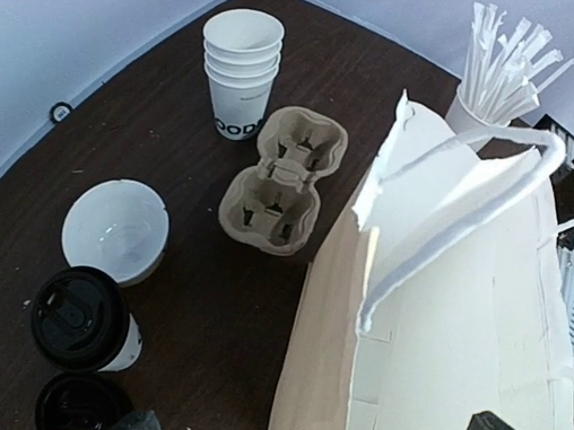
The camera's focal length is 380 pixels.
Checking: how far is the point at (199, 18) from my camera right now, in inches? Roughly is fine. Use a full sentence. The picture puts the point at (199, 18) at a depth of 26 inches.
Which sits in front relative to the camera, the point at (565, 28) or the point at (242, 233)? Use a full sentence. Between the point at (565, 28) and the point at (242, 233), the one more in the foreground is the point at (242, 233).
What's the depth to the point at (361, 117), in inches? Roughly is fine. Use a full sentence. The z-distance from the camera to the point at (361, 117) is 22 inches.
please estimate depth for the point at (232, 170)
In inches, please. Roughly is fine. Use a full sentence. In this image, the depth of the point at (232, 170) is roughly 19 inches.
